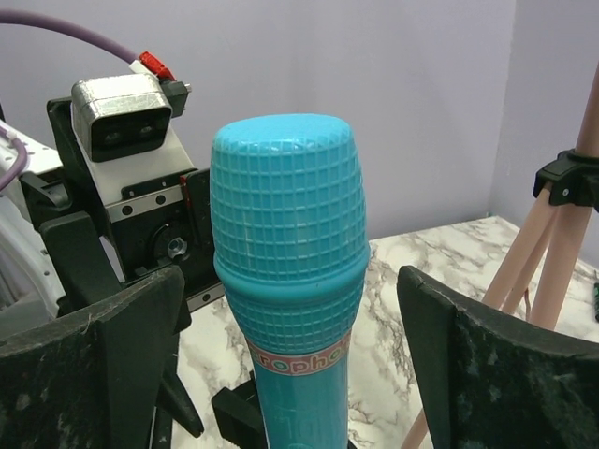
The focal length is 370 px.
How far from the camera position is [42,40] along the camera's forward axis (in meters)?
0.541

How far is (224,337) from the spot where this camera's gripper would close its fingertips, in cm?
45.2

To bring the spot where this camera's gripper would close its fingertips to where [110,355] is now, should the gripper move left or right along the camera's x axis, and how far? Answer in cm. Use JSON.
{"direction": "left", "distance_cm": 4.4}

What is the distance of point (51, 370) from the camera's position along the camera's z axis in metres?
0.072

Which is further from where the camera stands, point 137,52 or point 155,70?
point 137,52

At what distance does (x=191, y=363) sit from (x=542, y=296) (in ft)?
1.438

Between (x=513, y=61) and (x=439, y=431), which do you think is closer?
(x=439, y=431)

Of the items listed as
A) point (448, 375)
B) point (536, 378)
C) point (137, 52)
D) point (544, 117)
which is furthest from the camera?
point (544, 117)

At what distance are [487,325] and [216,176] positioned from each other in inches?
2.97

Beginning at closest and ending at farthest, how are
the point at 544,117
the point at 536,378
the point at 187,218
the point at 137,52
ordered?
1. the point at 536,378
2. the point at 187,218
3. the point at 137,52
4. the point at 544,117

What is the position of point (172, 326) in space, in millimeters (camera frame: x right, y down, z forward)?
(-49, 37, 137)

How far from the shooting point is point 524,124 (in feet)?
2.437

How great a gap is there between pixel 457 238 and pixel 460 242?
0.022m

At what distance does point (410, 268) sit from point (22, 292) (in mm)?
793

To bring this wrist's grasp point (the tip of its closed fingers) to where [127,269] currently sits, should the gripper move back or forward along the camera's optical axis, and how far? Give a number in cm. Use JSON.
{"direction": "forward", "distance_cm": 7.1}

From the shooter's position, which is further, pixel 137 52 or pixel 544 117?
pixel 544 117

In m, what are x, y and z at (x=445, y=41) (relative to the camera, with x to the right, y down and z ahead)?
(0.272, -0.355, 0.694)

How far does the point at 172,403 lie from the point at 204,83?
0.568 meters

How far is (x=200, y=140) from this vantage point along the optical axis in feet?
2.165

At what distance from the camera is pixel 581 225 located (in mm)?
249

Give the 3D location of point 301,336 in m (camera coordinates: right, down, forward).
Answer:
(0.000, 0.031, 0.104)

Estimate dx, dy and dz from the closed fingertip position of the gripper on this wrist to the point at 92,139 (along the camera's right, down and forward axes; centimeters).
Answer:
(-10.0, -6.3, 3.3)

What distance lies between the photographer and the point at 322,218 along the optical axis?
0.309 feet

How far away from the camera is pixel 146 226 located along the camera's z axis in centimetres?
22.1

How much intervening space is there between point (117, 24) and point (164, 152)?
1.551 ft

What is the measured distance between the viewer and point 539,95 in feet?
2.288

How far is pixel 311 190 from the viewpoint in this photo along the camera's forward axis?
91 mm
